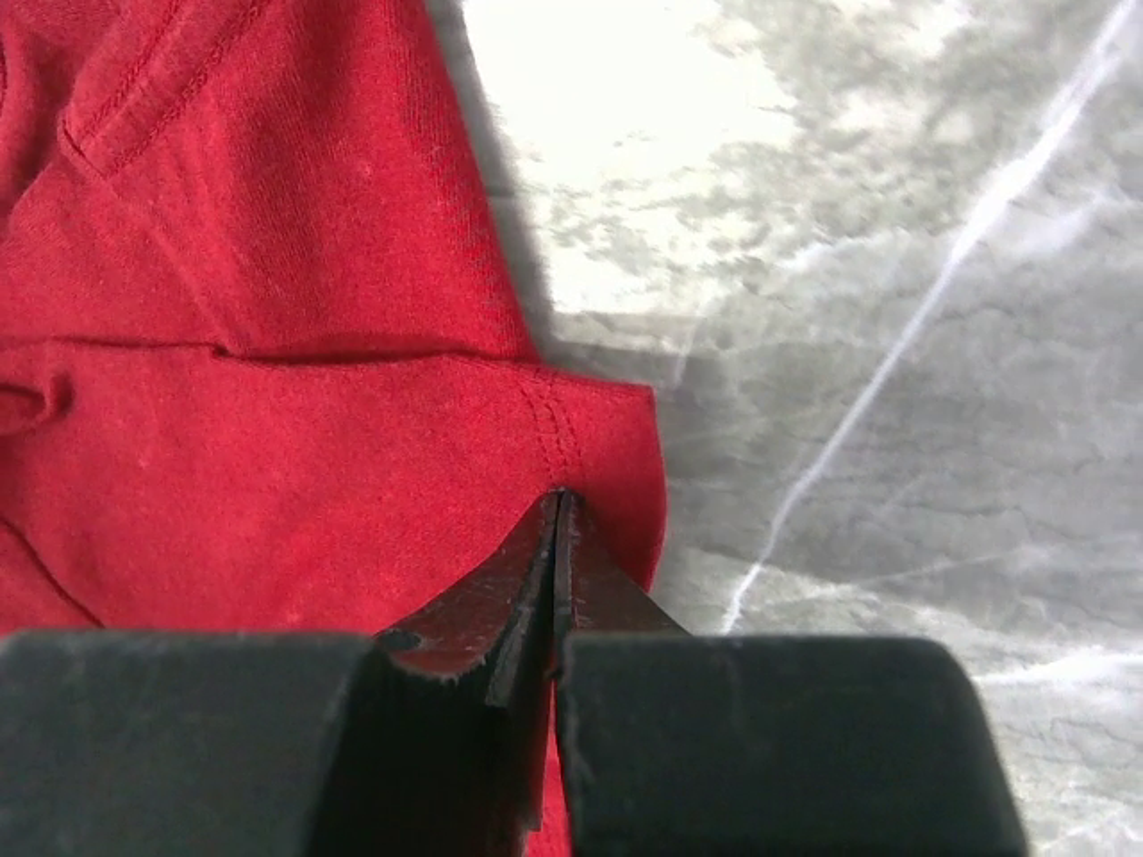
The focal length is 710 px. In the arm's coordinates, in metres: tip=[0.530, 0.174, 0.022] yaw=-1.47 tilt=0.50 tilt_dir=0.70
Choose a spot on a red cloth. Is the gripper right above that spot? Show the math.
Red cloth: at (283, 411)
Where the gripper would land: (565, 505)
Gap right in the picture ≈ -0.067 m
Gap up in the picture ≈ 0.015 m
Picture right, in the arm's axes = (cos(yaw), sin(yaw)) = (cos(-1.47), sin(-1.47)) = (0.101, -0.995)
Picture up, in the arm's axes = (-sin(yaw), cos(yaw)) = (0.995, 0.101)
Move = gap right · picture right + gap up · picture up = -0.067 · (0.101, -0.995) + 0.015 · (0.995, 0.101) = (0.008, 0.068) m
Goal = tip + move = (0.530, 0.174) + (0.008, 0.068) = (0.538, 0.242) m
Length of the move = √(0.008² + 0.068²) = 0.068 m
Lined up (within 0.02 m)? 0.068 ≥ 0.02, so no
